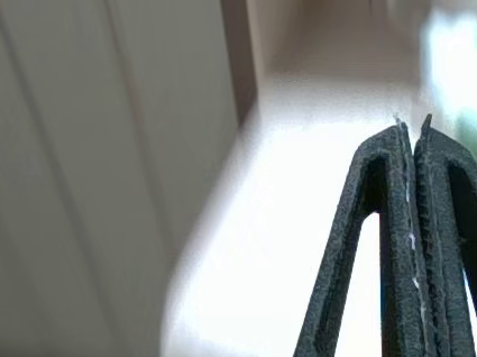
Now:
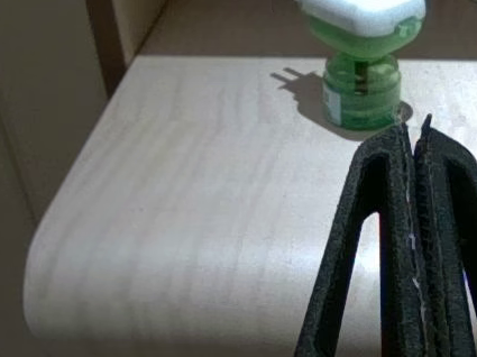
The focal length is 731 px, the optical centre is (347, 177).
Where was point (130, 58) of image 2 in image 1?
[263, 76]
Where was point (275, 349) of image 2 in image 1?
out of view
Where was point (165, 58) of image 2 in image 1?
[297, 85]
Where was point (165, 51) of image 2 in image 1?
[297, 75]
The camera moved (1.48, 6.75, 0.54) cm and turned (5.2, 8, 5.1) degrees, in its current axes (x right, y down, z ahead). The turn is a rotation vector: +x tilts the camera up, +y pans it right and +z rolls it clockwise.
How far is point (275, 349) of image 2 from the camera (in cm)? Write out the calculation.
In image 1: out of view, so can't triangulate
Depth ~ 33.6 cm
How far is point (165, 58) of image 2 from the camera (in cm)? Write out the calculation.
In image 1: (297, 85)
Lens distortion: small
With the camera's turn undone = (297, 85) rotated by (-5.2, -8, -5.1) degrees = (188, 160)
Shift in y = 160 - 58 = 102 px
Pixels from centre = 160 - 177 = -17 px
Depth = (focal length * move down - pixels from centre * move ahead) / shift = (731 * 6.75 - (-17) * 0.54) / 102 = (4934.25 - (-9.18)) / 102 = 4943.43 / 102 = 48.5 cm
